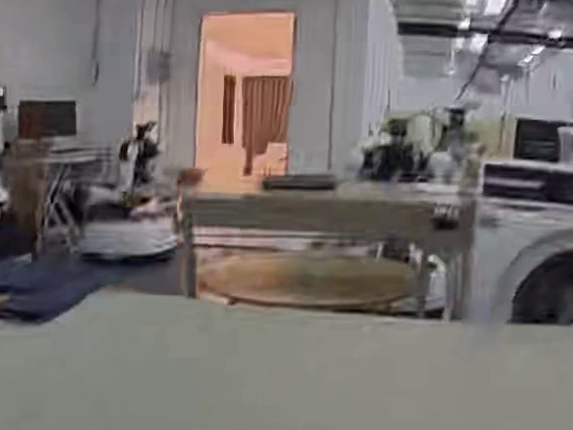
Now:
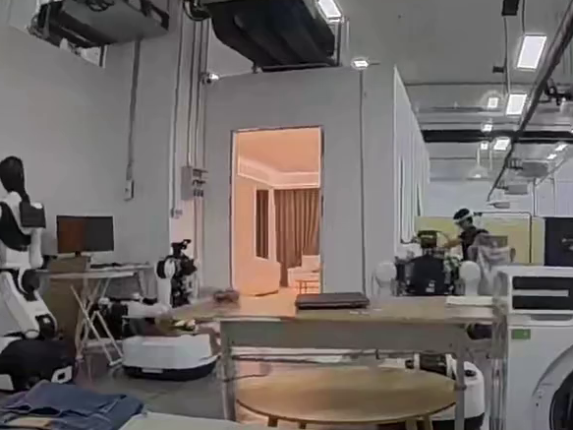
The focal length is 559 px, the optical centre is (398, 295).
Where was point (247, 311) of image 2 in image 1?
[211, 188]
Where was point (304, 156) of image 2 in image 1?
[275, 43]
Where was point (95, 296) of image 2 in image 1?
[56, 182]
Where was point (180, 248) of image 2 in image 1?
[144, 131]
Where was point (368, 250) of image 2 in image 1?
[336, 139]
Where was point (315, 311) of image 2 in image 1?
[281, 190]
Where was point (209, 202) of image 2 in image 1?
[176, 85]
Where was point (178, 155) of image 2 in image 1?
[145, 39]
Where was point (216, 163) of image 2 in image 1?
[184, 47]
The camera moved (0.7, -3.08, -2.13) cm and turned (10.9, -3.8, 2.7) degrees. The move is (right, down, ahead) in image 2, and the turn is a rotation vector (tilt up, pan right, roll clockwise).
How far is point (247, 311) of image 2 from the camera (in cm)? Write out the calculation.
Same point in image 1: (211, 188)
Lens distortion: too large to triangulate
Depth by eye: about 163.6 cm
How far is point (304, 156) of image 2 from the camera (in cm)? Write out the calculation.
Same point in image 1: (275, 43)
Lens distortion: too large to triangulate
Depth by eye: about 709.8 cm
